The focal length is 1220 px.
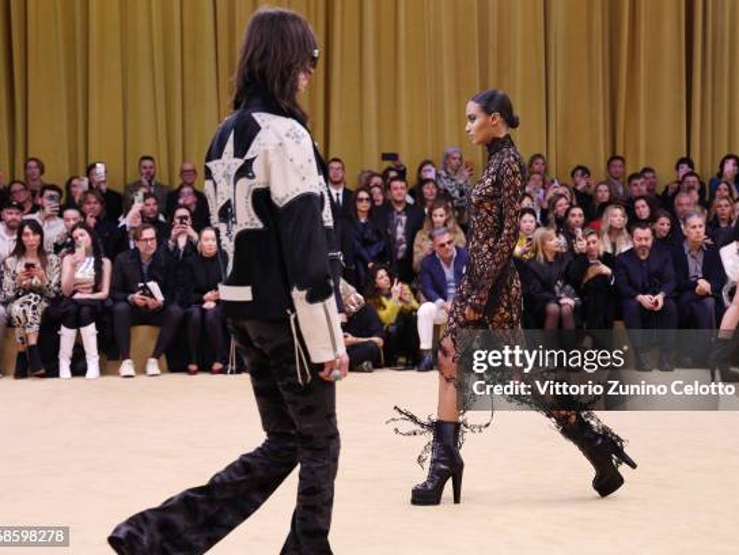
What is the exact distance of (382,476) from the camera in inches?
225

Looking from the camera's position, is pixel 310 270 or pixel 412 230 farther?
pixel 412 230

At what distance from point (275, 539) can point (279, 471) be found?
0.86m

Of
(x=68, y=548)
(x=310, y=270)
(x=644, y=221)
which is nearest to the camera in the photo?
(x=310, y=270)

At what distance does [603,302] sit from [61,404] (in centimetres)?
462

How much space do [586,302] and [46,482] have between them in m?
5.82

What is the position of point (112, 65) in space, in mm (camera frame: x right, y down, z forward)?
(-2811, -2307, 13310)

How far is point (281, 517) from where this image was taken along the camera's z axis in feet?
16.1

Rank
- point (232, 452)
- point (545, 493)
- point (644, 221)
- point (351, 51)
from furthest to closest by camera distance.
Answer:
point (351, 51) → point (644, 221) → point (232, 452) → point (545, 493)

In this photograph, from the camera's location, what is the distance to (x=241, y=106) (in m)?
3.74

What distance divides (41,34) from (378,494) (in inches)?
373

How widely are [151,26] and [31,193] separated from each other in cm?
246

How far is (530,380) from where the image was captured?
17.0 ft

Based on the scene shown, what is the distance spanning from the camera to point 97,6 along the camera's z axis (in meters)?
13.3

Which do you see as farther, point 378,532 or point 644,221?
point 644,221

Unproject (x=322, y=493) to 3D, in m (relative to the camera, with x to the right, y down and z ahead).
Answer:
(-0.14, 0.64, 3.64)

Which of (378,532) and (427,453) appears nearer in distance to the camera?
(378,532)

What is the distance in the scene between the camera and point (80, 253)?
33.8 feet

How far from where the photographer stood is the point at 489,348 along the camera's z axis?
5042 mm

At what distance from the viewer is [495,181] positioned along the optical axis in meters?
5.03

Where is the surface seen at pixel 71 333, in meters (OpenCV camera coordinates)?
(-2.45, 0.46, 10.00)

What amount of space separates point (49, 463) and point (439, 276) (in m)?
4.79

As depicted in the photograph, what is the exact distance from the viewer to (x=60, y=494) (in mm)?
5397
